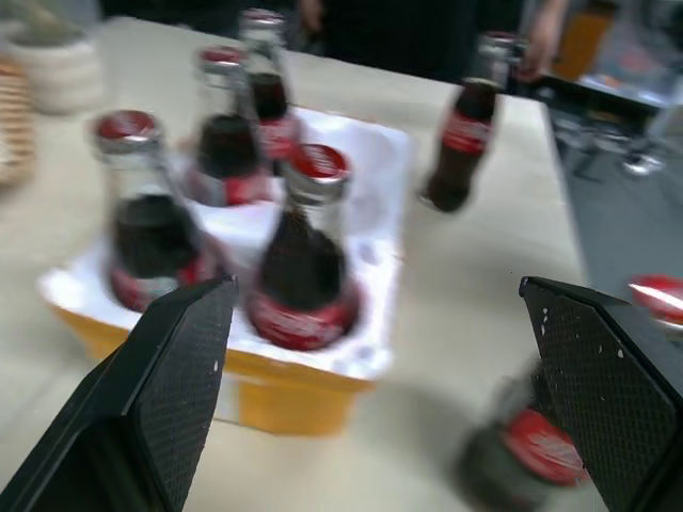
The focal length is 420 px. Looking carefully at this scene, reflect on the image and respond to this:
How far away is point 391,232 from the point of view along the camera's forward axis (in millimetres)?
270

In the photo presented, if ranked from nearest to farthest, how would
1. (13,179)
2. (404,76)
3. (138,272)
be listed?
(138,272), (13,179), (404,76)

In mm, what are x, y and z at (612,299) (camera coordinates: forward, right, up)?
(77, 50, -7)

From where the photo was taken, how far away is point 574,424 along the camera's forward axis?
0.08 meters

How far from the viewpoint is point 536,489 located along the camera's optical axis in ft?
0.67

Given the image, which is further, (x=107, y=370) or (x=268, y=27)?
(x=268, y=27)

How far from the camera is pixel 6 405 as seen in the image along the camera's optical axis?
0.851 feet

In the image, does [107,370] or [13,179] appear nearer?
[107,370]

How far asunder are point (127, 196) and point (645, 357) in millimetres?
190

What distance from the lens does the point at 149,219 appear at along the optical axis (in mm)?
194

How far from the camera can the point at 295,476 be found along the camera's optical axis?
0.25 meters

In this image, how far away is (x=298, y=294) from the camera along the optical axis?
19.5 cm

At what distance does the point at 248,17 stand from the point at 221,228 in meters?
0.15

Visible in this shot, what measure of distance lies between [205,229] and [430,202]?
0.27 meters

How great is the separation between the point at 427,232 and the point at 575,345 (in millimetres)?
357

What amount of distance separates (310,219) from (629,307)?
122 mm

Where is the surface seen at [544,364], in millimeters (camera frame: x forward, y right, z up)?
(93, 45, -23)

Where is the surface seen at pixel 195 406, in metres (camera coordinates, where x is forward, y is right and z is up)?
(0.075, -0.026, -0.027)

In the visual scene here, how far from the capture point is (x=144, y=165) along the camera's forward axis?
179mm

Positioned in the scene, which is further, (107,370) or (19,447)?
(19,447)

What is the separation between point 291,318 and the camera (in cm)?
20.2

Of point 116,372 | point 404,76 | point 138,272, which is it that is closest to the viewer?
point 116,372

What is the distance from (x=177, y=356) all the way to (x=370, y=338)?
15.2 cm
